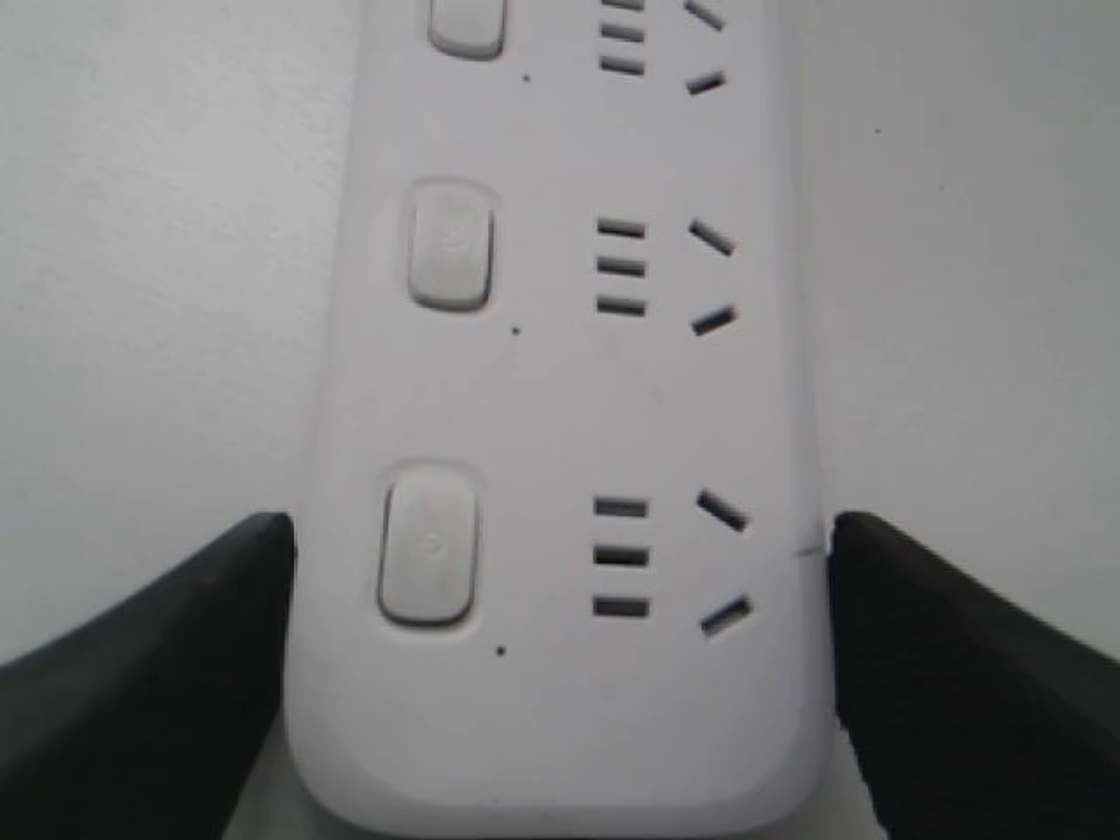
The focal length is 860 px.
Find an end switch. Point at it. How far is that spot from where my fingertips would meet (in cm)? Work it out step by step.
Where the fingertips would meet: pixel (568, 610), depth ~ 12.0 cm
End switch: pixel (429, 545), depth ~ 10.8 cm
Forward = object depth - fingertip depth = 10.8 - 12.0 = -1.2 cm
Right of the fingertips ~ -1.8 cm
Down from the fingertips ~ -1.1 cm
Distance = sqrt(forward**2 + right**2 + down**2) = sqrt((-1.2)**2 + (-1.8)**2 + (-1.1)**2) = 2.4 cm
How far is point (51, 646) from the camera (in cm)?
8.1
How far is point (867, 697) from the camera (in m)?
0.108
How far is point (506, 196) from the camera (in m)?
0.125
